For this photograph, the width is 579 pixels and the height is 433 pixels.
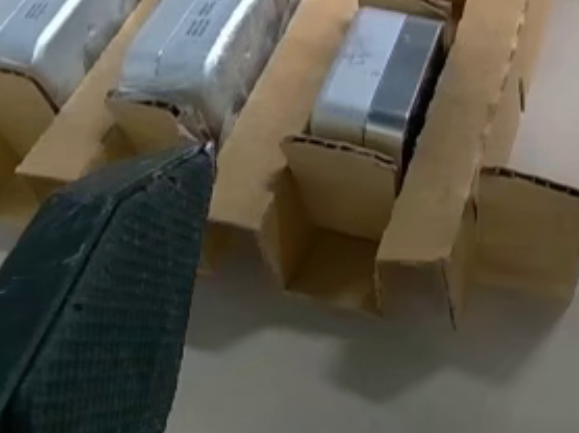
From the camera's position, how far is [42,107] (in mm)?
210

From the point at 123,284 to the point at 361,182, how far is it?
0.366 ft

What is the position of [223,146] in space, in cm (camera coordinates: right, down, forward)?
(-1.5, -1.7, 19.7)

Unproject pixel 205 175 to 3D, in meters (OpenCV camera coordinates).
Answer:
(-0.010, -0.005, 0.105)

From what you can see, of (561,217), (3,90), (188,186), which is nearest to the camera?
(188,186)

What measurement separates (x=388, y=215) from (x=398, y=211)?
0.045ft

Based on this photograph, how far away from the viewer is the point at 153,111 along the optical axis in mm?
196

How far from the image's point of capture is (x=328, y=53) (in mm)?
207

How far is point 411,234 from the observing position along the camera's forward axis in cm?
17.5

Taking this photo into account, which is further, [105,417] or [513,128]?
[513,128]

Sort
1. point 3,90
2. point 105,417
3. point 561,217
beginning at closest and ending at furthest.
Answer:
point 105,417, point 561,217, point 3,90

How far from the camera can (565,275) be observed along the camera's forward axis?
0.19 metres

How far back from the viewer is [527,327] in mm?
194

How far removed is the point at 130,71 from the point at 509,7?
0.320 feet

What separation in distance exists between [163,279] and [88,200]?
0.042 feet

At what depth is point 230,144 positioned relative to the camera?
19.5 cm

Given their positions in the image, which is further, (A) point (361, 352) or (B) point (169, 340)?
(A) point (361, 352)

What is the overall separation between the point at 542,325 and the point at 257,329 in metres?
0.07

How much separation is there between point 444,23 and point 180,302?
0.413 ft

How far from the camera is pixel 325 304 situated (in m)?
0.21

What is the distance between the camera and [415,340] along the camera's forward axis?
0.648ft

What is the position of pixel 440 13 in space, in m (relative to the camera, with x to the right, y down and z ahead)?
(0.038, -0.051, 0.198)
